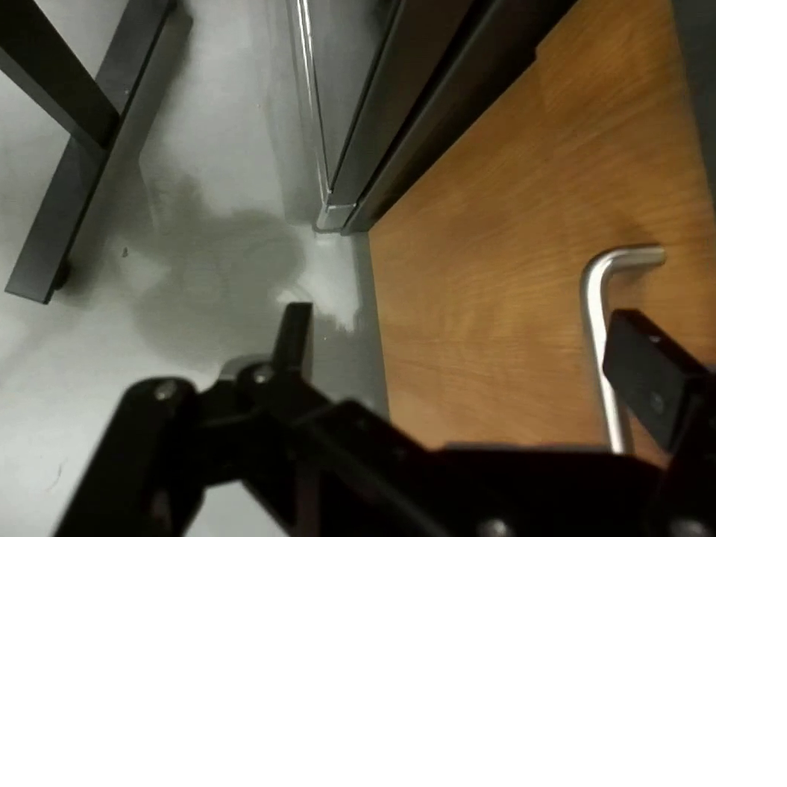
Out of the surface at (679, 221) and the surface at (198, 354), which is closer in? The surface at (679, 221).
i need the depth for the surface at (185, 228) ~986 mm.
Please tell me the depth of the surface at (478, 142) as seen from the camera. ~391 mm.
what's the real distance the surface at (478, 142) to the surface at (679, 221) ~202 mm.
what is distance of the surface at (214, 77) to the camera ~1013 mm.
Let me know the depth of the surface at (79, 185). ~887 mm.
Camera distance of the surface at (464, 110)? ~392 mm.
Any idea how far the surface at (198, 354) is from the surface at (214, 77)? ~508 mm.
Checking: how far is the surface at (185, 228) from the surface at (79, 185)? ~182 mm.
